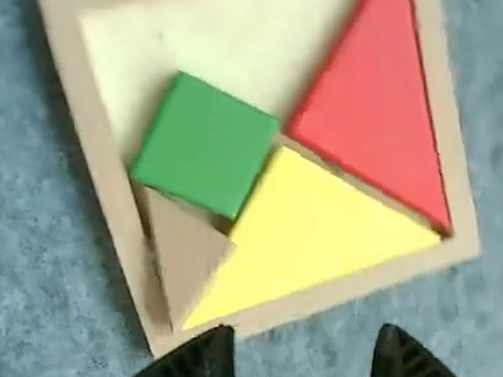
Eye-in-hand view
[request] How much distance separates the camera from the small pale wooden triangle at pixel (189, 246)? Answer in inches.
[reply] 6.9 inches
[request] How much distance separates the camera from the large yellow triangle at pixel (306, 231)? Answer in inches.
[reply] 7.3 inches
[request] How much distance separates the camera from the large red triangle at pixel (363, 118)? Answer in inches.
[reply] 7.3 inches
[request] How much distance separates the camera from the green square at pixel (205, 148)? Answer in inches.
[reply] 6.8 inches
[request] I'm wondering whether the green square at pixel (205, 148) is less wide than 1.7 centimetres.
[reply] No
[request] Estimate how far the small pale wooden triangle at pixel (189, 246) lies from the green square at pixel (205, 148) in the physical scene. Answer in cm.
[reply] 3.0 centimetres
